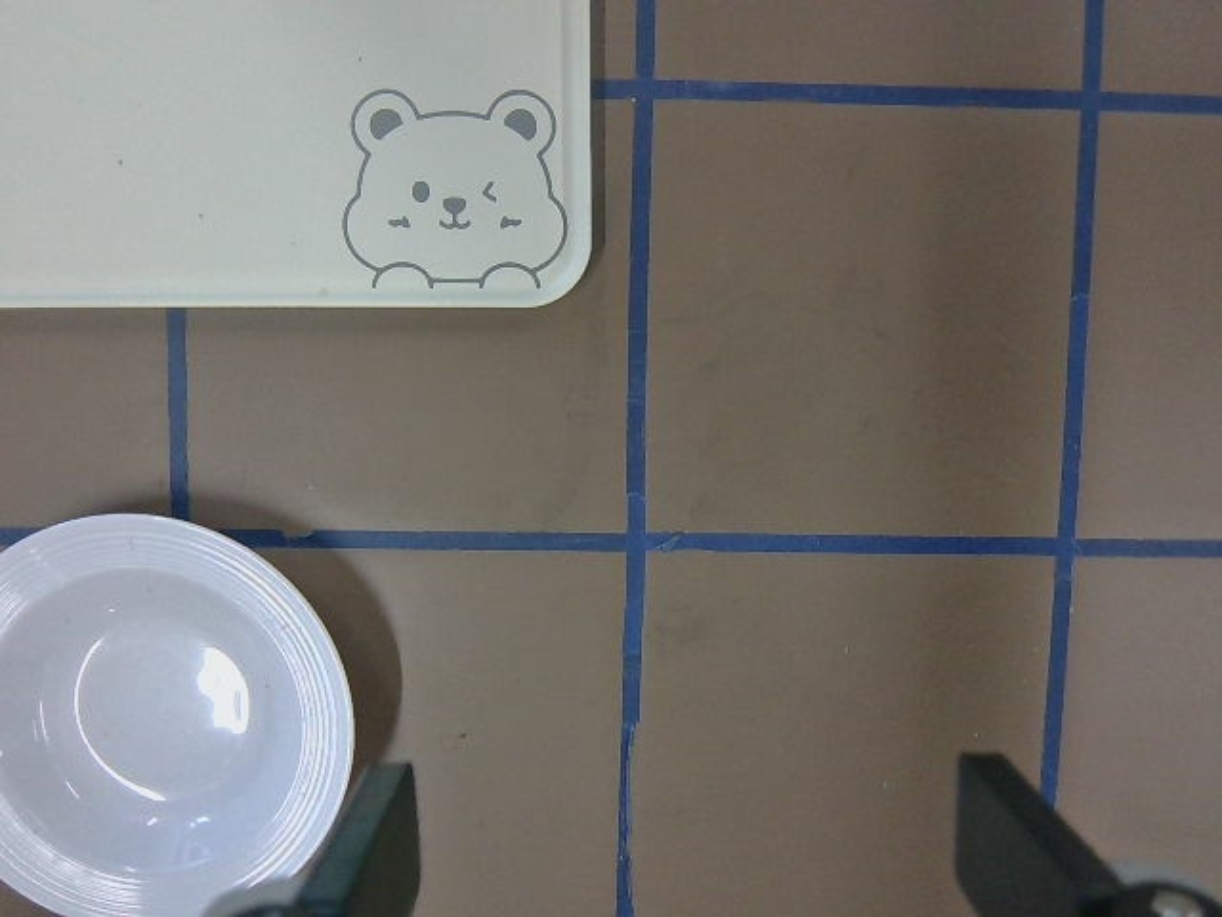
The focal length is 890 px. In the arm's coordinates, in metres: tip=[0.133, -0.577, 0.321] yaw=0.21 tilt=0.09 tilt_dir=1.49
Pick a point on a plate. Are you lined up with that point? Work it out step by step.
Plate: pixel (176, 702)
Spot straight below the gripper: (624, 547)
Offset right in the picture: about -0.245 m
Offset up in the picture: about -0.078 m
Picture right, in the arm's axes = (cos(yaw), sin(yaw)) = (cos(0.21), sin(0.21)) = (0.978, 0.208)
Picture up, in the arm's axes = (-sin(yaw), cos(yaw)) = (-0.208, 0.978)
Move = offset right * picture right + offset up * picture up = -0.245 * (0.978, 0.208) + (-0.078) * (-0.208, 0.978) = (-0.223, -0.127) m
New position = tip + move = (0.133, -0.577) + (-0.223, -0.127) = (-0.090, -0.704) m
Length of the move = sqrt((-0.223)^2 + (-0.127)^2) = 0.257 m
Lined up (within 0.02 m)? 0.257 >= 0.02, so no
